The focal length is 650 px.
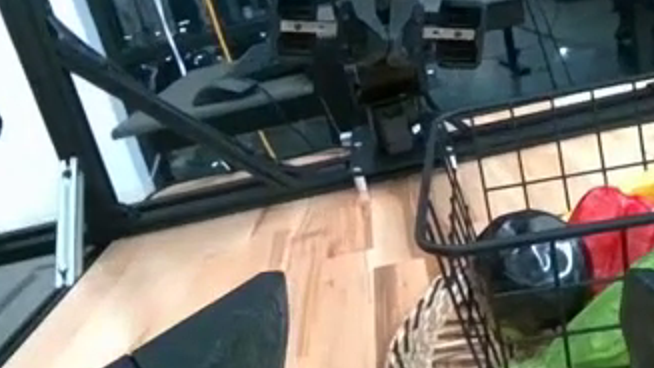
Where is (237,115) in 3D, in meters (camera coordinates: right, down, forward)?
(-0.152, -0.121, 1.155)

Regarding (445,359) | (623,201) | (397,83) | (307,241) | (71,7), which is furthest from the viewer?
(71,7)

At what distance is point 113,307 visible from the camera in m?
0.623

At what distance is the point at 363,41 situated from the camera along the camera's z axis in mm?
562

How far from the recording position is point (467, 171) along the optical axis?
28.40 inches

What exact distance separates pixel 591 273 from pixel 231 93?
0.892 m

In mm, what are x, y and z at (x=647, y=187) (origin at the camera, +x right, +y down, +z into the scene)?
(203, 2, 389)

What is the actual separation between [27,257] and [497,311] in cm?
67.1

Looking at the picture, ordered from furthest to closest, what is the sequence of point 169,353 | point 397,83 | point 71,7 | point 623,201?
point 71,7 > point 397,83 > point 623,201 > point 169,353

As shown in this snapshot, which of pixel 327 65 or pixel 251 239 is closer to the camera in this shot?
pixel 251 239

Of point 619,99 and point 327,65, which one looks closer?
point 619,99

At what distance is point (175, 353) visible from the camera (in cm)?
7.5

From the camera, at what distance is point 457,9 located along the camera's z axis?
59.3 centimetres

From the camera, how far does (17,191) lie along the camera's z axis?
3.305 metres

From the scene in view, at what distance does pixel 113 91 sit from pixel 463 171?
0.401 m

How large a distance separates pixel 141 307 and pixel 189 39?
350.2 centimetres

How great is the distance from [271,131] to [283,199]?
0.403 metres

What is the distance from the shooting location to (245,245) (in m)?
0.689

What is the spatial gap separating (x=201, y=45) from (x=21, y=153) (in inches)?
46.80

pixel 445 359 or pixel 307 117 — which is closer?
pixel 445 359

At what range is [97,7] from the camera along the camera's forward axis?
390.6 cm

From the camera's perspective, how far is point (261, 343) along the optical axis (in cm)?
9.0

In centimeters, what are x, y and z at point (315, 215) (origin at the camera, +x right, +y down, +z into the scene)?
(-1.1, 3.4, 71.7)
